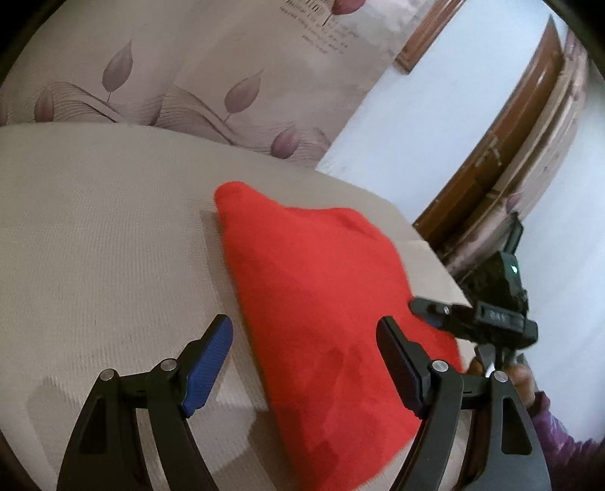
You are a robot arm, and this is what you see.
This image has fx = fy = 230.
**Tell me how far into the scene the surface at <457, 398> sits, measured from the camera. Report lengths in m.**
0.052 m

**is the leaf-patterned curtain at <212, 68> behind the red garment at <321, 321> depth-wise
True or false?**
true

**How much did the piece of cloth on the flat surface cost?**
I can't tell its price from a photo.

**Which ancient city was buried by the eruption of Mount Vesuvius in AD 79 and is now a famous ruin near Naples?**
Pompeii was buried by that eruption.

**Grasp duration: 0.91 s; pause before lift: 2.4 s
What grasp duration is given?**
0.91 s

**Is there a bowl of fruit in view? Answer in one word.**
No

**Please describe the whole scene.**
A red piece of cloth lies on a beige surface, with black gripper jaws in the foreground. At the right, a hand in a purple sleeve is next to another black device that reaches the cloth. Leaf-patterned material, a pale wall and brown woodwork are in the background.

